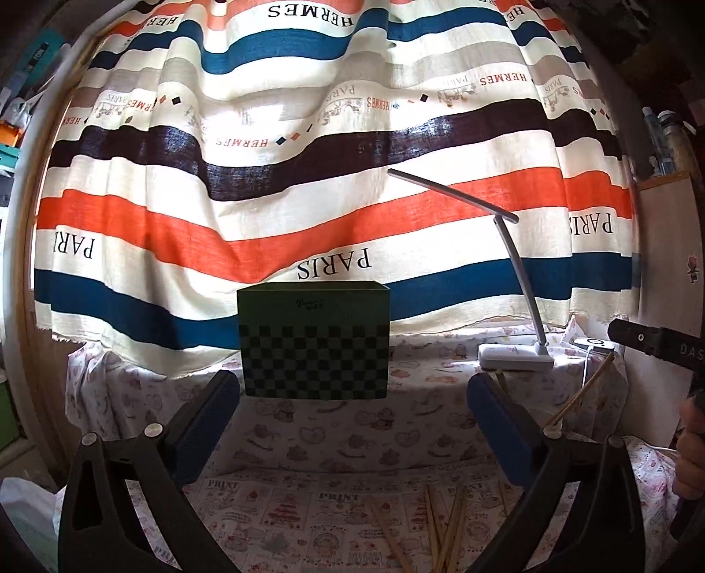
Query: For this image, is the surface at (565, 169) less than 10 centimetres away from the camera? Answer yes or no.
Result: No
Query: For this image, is the surface at (467, 165) less than 22 centimetres away from the camera? Answer yes or no.
Result: No
Query: For this image, is the surface at (132, 414) less than 22 centimetres away from the camera? Answer yes or no.
Result: No
Query: For this image, is the surface at (165, 261) less than 20 centimetres away from the camera? Answer yes or no.
Result: No
Query: For this image, is the surface at (131, 344) less than 70 centimetres away from the camera? Answer yes or no.
Result: Yes
Query: For this image, is the surface at (351, 194) less than 49 centimetres away from the camera? Answer yes or no.
Result: Yes
Query: Compute the depth of the surface at (545, 239) in camera coordinates. Answer in a sentence.
Result: The depth is 32.8 centimetres.
Query: Straight-line distance, the surface at (565, 169) to the surface at (131, 344)? Tell me briefly.
Result: Estimated: 79.2 centimetres.
